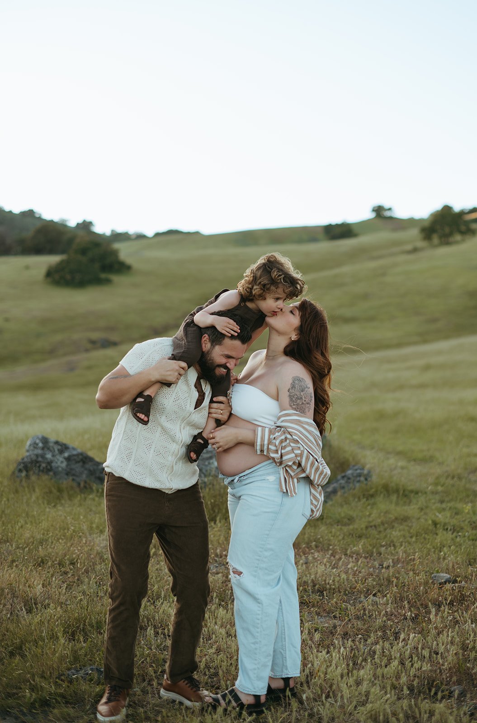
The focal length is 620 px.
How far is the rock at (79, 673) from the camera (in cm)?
440.6
